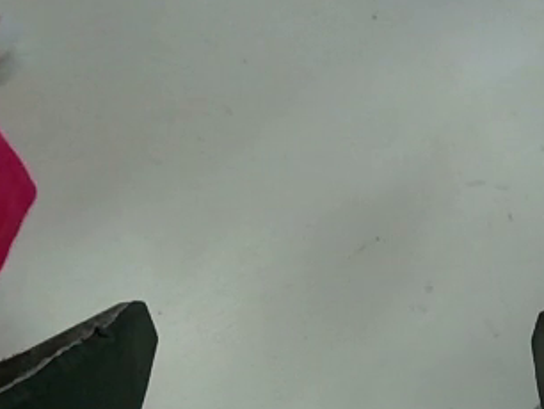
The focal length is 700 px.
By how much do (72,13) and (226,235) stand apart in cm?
18.4

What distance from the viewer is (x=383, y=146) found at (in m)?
0.508

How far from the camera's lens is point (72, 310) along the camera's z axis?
39.3 centimetres

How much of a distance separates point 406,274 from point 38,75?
0.869ft

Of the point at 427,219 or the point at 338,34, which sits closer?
the point at 427,219

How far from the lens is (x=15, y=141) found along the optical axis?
43.2 cm

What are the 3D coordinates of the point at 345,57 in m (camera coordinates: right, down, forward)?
(0.058, -0.112, 0.539)

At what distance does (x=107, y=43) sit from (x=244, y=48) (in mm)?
94

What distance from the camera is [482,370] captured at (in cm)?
44.1

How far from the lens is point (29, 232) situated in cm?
40.9

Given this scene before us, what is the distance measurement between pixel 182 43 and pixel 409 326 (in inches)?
9.79

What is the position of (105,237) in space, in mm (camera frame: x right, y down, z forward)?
(-94, 20, 418)

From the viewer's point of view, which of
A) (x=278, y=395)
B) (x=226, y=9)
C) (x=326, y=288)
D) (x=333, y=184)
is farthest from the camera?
(x=226, y=9)

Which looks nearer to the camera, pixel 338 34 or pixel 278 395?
pixel 278 395

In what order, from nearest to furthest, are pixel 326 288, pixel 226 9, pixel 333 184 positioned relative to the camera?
pixel 326 288
pixel 333 184
pixel 226 9

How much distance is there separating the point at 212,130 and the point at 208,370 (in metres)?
0.162

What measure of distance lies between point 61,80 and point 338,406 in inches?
10.40

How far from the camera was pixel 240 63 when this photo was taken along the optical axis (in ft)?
1.664

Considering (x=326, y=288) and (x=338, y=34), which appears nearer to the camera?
(x=326, y=288)

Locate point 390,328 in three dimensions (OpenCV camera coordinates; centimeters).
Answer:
(7.6, 7.9, 43.8)

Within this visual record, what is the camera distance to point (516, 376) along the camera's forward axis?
0.446 meters

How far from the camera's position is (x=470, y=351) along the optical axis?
0.445 m

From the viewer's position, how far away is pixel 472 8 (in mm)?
612
